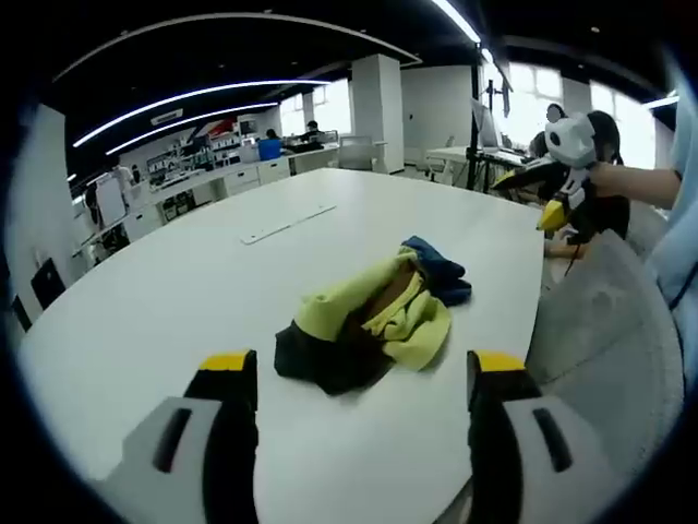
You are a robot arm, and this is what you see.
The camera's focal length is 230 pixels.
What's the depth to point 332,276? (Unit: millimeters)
~383 millimeters.
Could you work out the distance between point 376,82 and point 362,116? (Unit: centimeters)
~79.5 centimeters.
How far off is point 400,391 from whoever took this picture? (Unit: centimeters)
~20.4 centimeters.
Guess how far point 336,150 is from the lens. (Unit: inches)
~115.4 inches.
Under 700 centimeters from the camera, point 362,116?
Yes.
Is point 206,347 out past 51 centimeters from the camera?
No.
